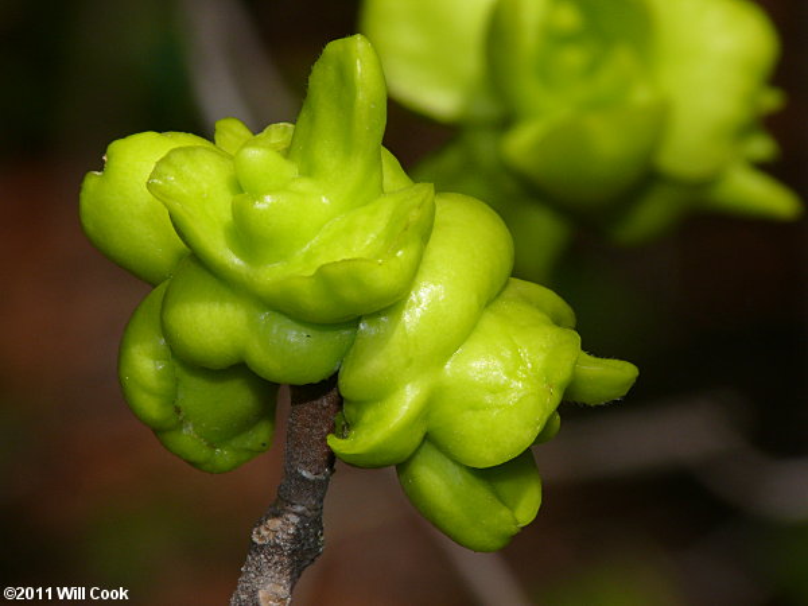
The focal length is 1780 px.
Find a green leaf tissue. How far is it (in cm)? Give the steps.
Position in the image: (340, 306)
Edges: (105, 156), (550, 435)
Size in pixels = √((550 − 105)² + (435 − 156)²) = 525 px
Real size ≈ 4.0 cm
Depth = focal length × real size ÷ size in pixels = 1780 × 4.0 ÷ 525 = 13.6 cm
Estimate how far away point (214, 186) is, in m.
0.136
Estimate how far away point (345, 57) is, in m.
0.130
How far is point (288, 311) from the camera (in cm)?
13.3
